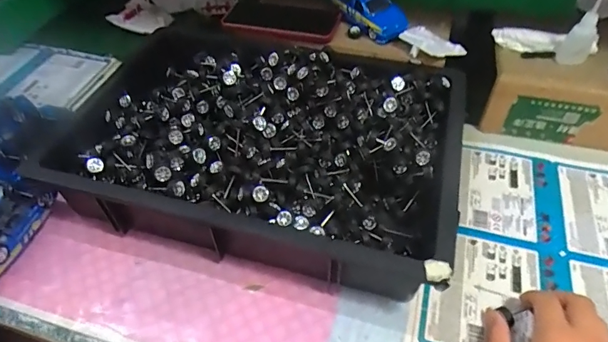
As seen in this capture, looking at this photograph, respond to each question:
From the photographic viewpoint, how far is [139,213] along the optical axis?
0.46m

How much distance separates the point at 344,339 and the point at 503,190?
291 millimetres

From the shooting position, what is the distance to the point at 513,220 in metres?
0.53

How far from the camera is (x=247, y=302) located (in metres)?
0.46

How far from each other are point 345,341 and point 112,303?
248mm

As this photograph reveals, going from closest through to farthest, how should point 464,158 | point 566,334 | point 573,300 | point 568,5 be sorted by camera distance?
1. point 566,334
2. point 573,300
3. point 464,158
4. point 568,5

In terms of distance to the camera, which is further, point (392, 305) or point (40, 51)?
point (40, 51)

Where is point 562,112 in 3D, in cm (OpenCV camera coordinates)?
(35.2, -8.0, 59.2)

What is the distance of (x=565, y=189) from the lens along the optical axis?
0.56 metres

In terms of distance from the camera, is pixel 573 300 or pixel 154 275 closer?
pixel 573 300

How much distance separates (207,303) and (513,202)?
1.272 feet

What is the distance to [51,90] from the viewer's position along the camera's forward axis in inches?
30.40

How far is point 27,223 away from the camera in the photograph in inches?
19.23

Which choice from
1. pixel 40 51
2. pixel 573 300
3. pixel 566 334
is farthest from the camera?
pixel 40 51

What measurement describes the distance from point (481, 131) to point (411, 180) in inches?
8.39

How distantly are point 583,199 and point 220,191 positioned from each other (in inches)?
17.78

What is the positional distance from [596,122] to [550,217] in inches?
6.58

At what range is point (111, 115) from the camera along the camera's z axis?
557mm

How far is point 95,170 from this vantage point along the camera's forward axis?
47.4 cm

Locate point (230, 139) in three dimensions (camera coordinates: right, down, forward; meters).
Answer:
(-0.088, -0.037, 0.508)

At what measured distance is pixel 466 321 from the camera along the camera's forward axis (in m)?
0.44

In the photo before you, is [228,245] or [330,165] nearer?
[228,245]

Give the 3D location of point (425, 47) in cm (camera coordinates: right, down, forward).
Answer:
(16.6, -16.9, 58.9)
